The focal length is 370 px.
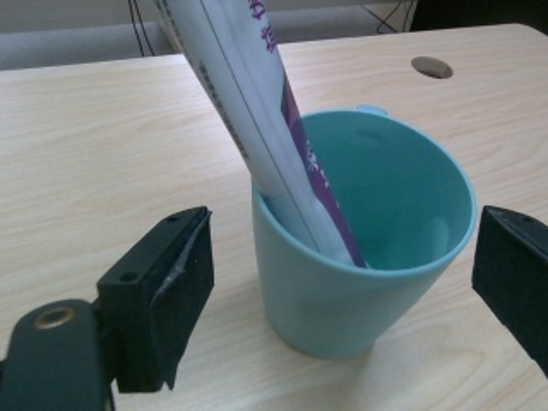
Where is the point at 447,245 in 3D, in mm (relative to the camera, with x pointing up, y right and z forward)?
(-16, 68, 139)

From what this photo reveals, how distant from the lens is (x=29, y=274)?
0.22 meters

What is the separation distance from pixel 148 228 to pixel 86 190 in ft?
0.18

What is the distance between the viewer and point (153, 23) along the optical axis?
143.6 centimetres

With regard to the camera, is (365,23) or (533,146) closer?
(533,146)

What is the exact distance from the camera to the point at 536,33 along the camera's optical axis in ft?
1.63

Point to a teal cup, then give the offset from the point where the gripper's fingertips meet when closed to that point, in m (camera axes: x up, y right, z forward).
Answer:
(372, 290), offset (-0.020, 0.012, 0.005)

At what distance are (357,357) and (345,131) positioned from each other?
0.12m

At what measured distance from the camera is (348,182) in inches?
7.53

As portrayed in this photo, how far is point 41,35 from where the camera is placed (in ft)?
4.97

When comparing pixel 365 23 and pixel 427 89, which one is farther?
pixel 365 23

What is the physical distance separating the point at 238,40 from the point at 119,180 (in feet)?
0.64

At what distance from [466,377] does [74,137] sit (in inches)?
12.13

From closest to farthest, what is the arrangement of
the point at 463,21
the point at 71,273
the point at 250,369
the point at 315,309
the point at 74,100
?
1. the point at 315,309
2. the point at 250,369
3. the point at 71,273
4. the point at 74,100
5. the point at 463,21

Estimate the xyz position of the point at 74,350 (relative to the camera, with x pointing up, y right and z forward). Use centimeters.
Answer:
(-2.1, -2.9, 5.7)

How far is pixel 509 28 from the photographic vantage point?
1.646 ft

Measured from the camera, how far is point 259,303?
0.21 metres

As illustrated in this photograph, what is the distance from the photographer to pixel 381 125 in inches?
6.58
